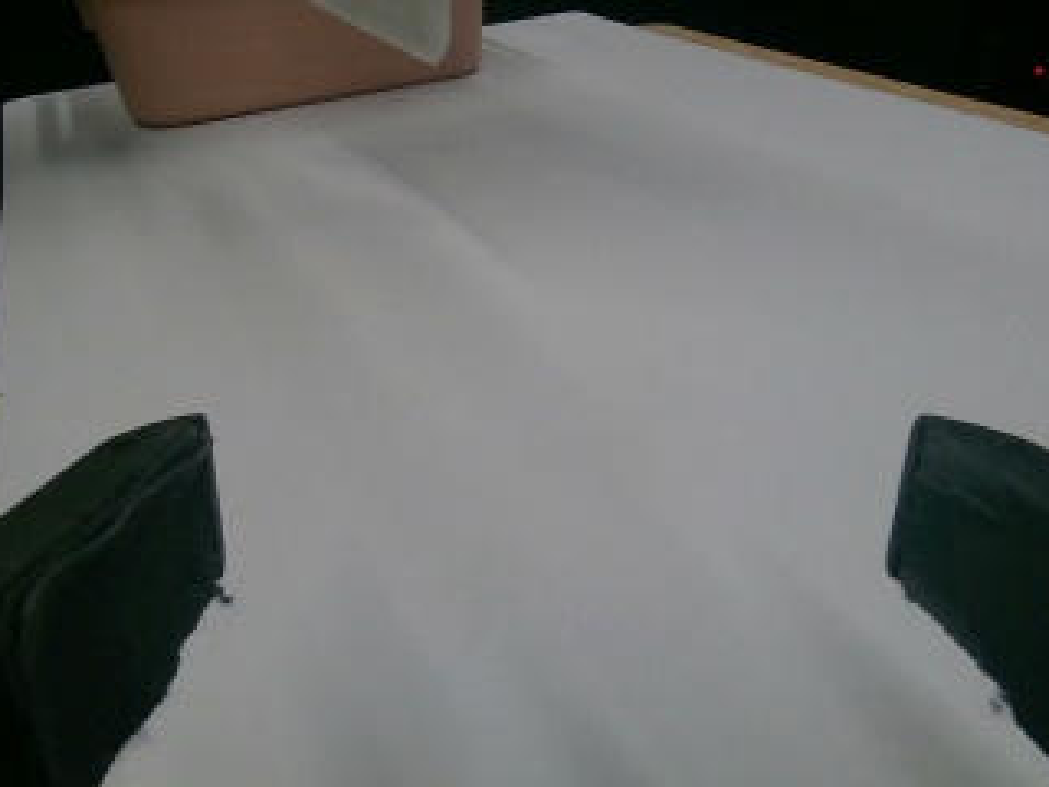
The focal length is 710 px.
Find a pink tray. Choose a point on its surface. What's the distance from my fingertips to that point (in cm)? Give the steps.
Where the fingertips would meet: pixel (549, 447), depth ≈ 11.2 cm
Pink tray: pixel (277, 50), depth ≈ 42.8 cm
Forward = object depth − fingertip depth = 42.8 − 11.2 = 31.6 cm
Right of the fingertips ≈ -13.9 cm
Down from the fingertips ≈ -21.7 cm
Straight-line distance = √(forward² + right² + down²) = √(31.6² + (-13.9)² + (-21.7)²) = 40.8 cm
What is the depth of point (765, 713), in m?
0.138
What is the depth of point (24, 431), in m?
0.214
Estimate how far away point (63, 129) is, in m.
0.438
